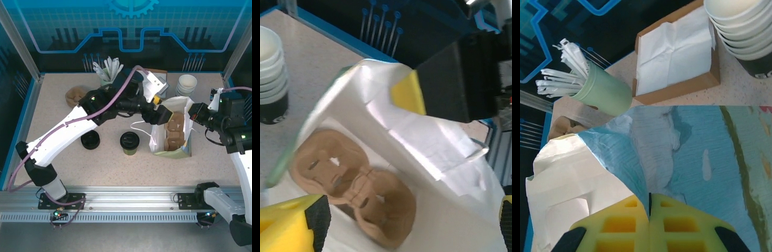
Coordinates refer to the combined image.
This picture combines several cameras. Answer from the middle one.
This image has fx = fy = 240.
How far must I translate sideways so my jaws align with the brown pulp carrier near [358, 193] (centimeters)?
8.4 centimeters left
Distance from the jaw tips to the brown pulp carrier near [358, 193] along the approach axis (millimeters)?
202 millimeters
